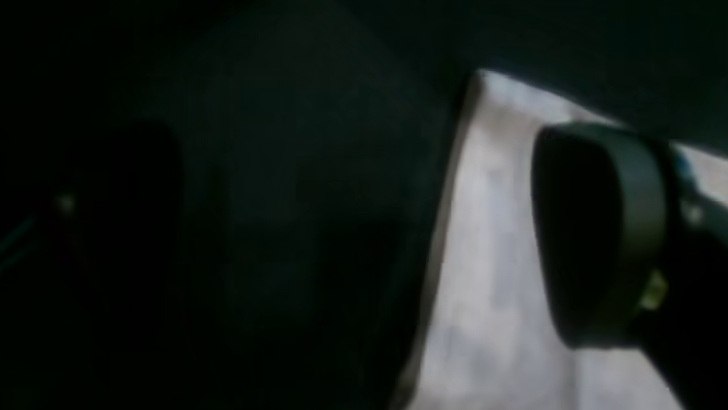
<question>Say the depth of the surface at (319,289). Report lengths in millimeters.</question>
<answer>The surface at (319,289) sits about 180 mm away.</answer>
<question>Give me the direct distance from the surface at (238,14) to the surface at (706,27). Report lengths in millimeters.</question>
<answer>I'd say 167 mm.</answer>
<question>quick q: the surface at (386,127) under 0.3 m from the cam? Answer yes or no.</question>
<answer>Yes</answer>
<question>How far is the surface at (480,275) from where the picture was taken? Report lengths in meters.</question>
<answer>Close to 0.188 m.</answer>
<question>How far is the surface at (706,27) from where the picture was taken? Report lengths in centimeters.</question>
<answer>18.9 cm from the camera.</answer>
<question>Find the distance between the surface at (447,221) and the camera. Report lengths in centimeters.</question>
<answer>Roughly 18.4 cm.</answer>
